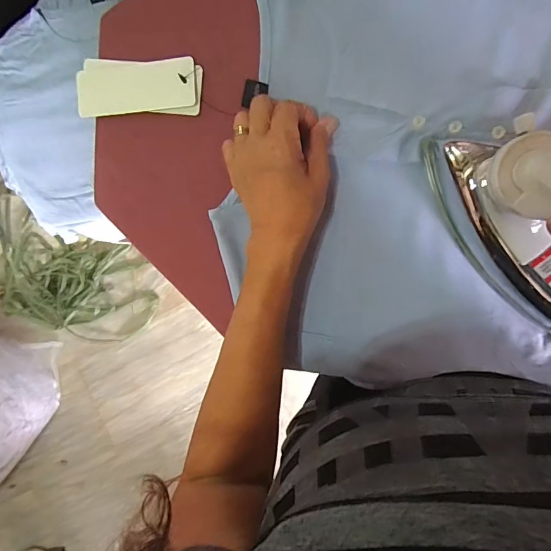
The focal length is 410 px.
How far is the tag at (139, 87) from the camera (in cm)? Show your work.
Endpoints: (76, 88), (202, 86)
Physical span: about 11.9 cm
Span in the image = sqrt((202 - 76)^2 + (88 - 86)^2) = 126 px
Distance from the camera = focal length * physical span / span in the image = 410 * 11.9 / 126 = 38.7 cm
